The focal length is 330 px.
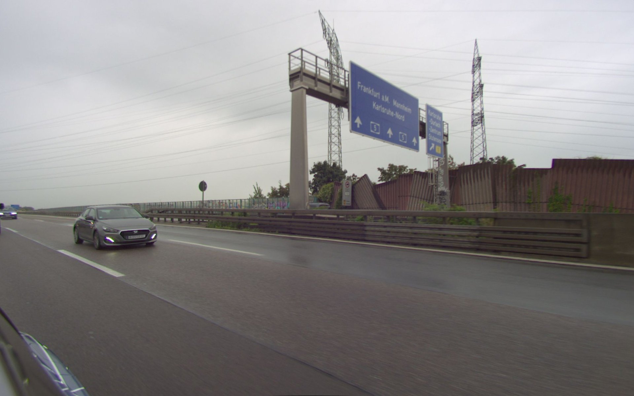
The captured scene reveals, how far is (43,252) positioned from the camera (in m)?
10.4

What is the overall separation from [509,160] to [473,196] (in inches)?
317

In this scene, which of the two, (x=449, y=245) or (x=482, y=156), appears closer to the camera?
(x=449, y=245)

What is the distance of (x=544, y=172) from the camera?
2658 centimetres

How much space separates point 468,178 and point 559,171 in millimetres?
6798

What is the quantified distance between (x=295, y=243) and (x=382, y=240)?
10.3 ft

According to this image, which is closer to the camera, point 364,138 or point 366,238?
point 366,238

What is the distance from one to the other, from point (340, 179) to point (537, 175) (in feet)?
81.4

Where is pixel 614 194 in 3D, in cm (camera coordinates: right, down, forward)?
(2147, -17, 2338)

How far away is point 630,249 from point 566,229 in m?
1.20

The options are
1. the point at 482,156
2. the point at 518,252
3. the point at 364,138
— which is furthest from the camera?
the point at 482,156

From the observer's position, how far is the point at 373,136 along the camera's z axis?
20.8 m

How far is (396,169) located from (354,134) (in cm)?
2419

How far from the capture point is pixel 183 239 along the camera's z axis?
45.7 ft

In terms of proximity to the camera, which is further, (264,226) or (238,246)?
(264,226)

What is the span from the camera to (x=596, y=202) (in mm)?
24008

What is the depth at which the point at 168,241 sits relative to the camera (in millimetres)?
12913

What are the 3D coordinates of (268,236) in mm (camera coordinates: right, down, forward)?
(-1997, 1783, 15144)

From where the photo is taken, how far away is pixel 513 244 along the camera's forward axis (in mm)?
9025

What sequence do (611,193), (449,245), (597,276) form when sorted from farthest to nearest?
(611,193), (449,245), (597,276)

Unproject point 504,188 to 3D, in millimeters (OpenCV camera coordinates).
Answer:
(16614, -739, 28478)

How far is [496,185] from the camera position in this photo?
29.0 meters

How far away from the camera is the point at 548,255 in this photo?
8.42 meters
